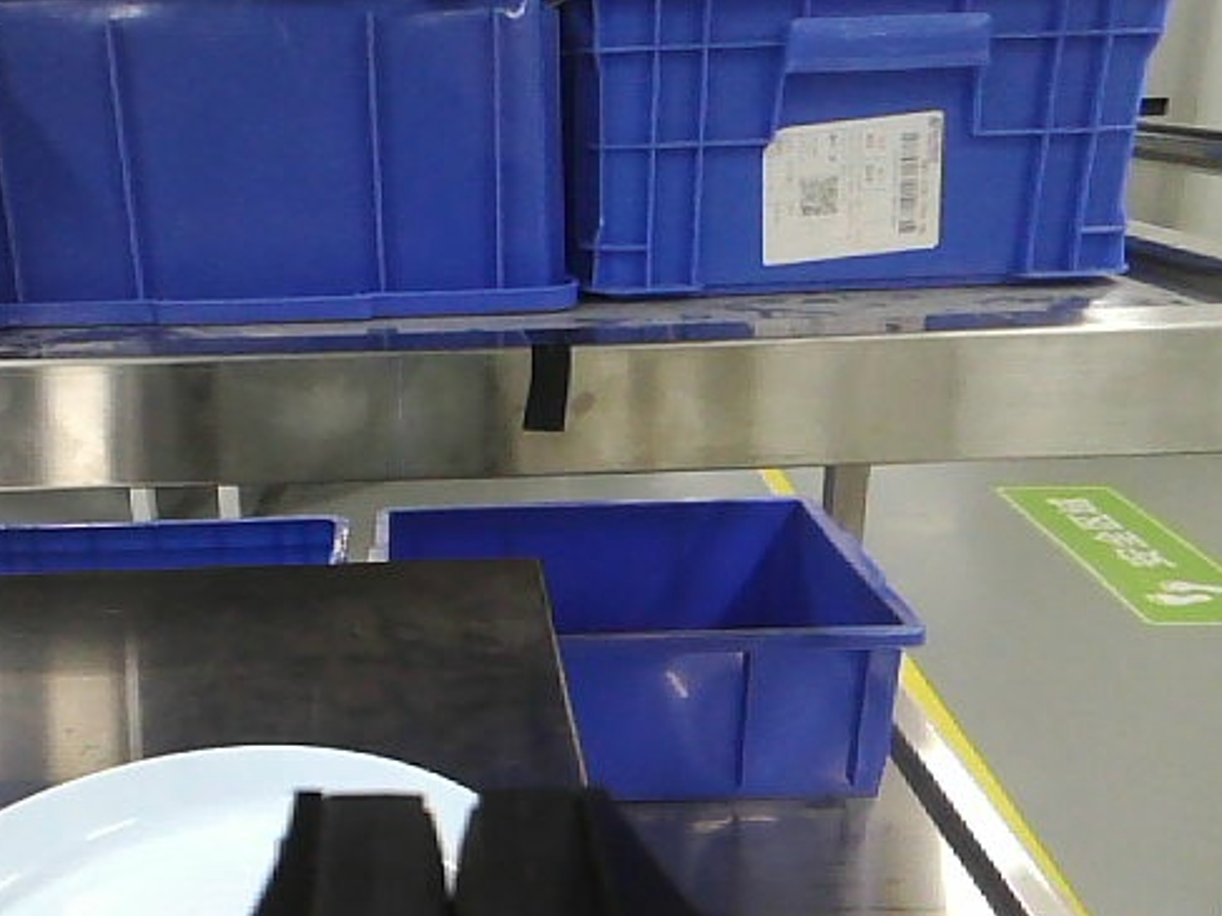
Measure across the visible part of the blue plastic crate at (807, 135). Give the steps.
Physical size ≈ 31.9 cm
Edge pixels: (570, 135), (1132, 135)
Size in pixels = 1132 − 570 = 562 px
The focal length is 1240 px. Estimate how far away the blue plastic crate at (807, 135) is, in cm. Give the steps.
Distance = focal length × physical size ÷ size in pixels = 1240 × 31.9 ÷ 562 = 70.4 cm
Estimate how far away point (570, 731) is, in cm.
42.9
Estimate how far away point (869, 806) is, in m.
1.22
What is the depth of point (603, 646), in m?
1.12
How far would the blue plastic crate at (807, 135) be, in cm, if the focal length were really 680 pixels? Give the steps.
Distance = focal length × physical size ÷ size in pixels = 680 × 31.9 ÷ 562 = 38.6 cm
